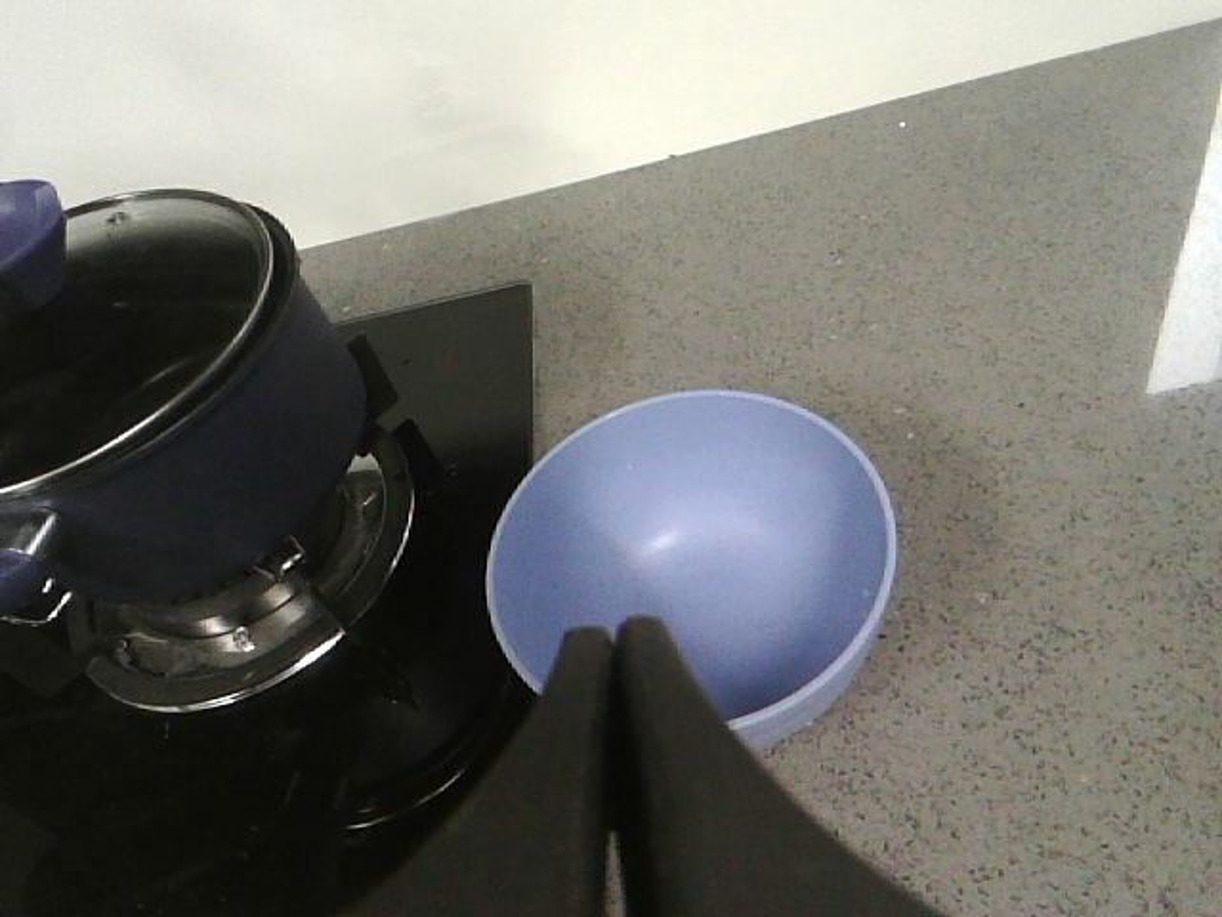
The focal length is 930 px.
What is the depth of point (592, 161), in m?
0.644
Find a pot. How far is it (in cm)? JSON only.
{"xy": [184, 390], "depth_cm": 33.5}
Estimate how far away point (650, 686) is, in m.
0.095
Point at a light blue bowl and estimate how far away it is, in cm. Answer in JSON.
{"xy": [722, 514], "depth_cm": 41.8}
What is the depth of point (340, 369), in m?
0.412
